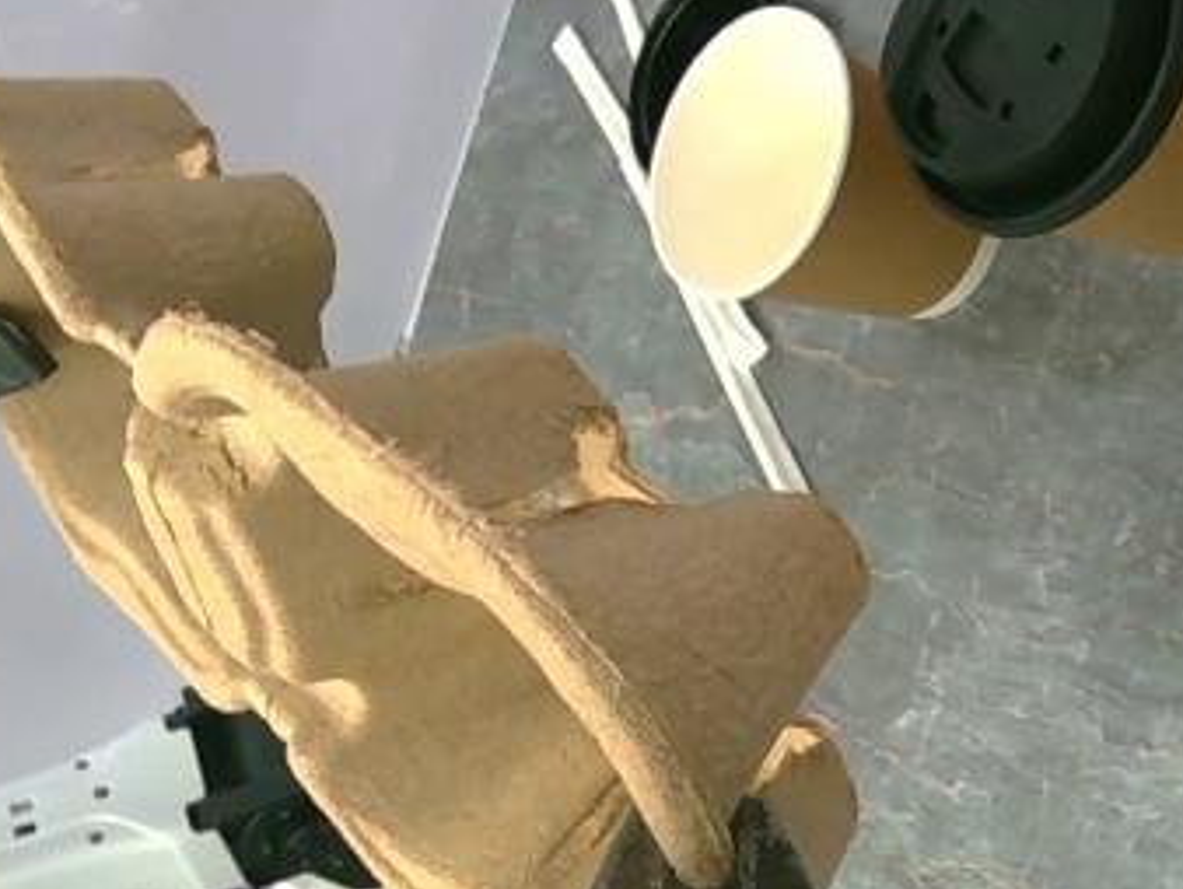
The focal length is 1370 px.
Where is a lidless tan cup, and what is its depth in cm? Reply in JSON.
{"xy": [789, 159], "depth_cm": 40.3}
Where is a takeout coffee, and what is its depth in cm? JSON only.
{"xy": [1086, 36], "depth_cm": 30.8}
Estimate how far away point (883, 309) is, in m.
0.456
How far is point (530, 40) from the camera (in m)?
0.684
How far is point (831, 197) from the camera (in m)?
0.388
